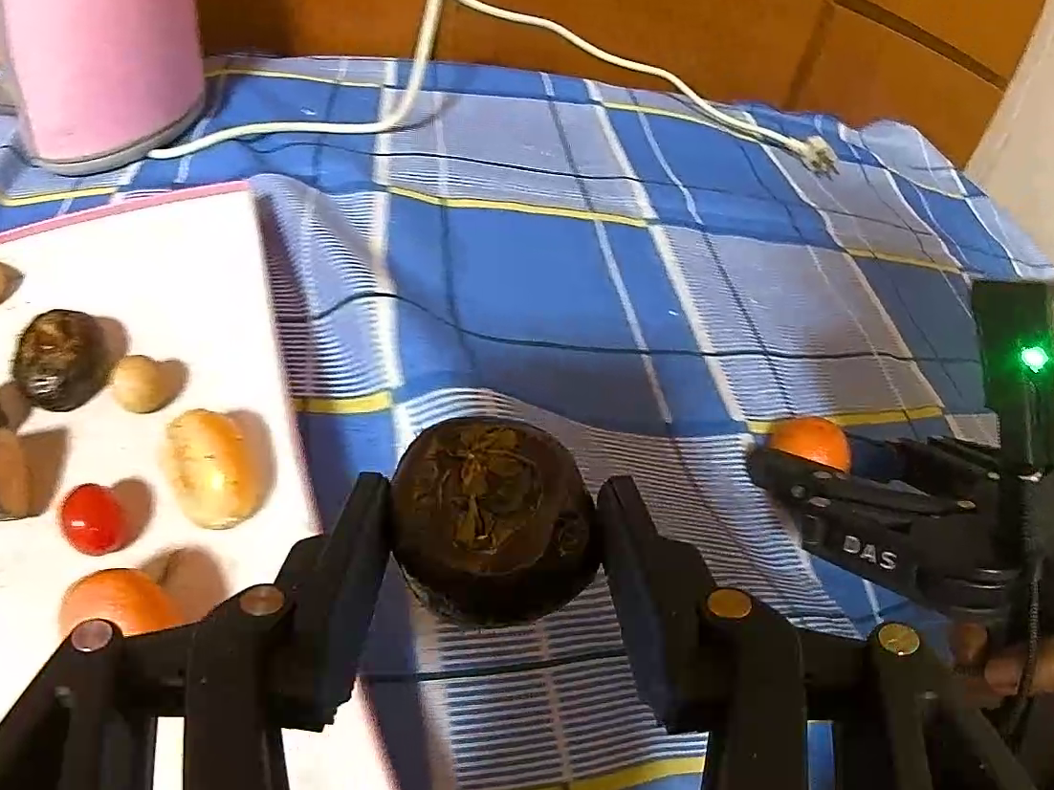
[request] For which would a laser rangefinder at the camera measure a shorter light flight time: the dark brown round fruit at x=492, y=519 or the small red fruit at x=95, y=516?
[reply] the dark brown round fruit
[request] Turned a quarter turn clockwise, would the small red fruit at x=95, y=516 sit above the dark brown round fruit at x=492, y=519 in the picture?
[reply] yes
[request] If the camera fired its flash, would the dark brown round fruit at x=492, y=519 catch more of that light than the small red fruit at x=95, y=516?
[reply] yes
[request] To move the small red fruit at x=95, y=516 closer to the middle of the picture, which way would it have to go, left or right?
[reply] right
